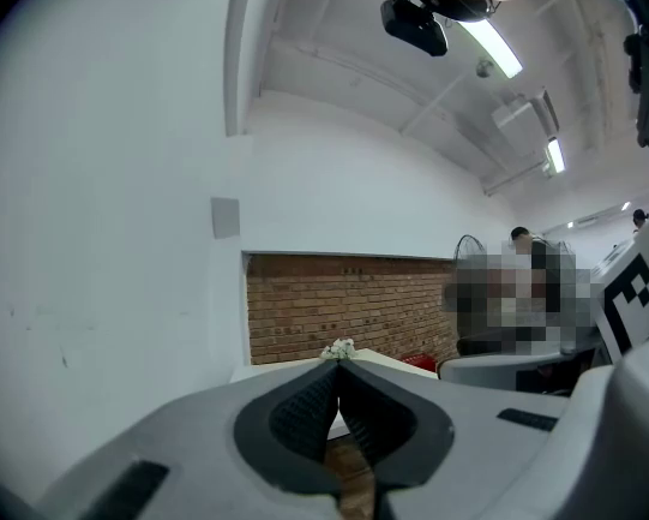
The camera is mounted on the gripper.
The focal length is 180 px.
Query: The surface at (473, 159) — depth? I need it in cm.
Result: 232.9 cm
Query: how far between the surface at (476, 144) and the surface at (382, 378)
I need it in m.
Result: 3.643 m
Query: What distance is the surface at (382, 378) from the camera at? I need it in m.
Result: 0.075 m
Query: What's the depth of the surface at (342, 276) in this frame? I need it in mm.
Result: 1396 mm
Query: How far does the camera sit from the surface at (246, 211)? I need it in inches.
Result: 43.7 in
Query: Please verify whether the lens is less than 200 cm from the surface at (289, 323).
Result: yes
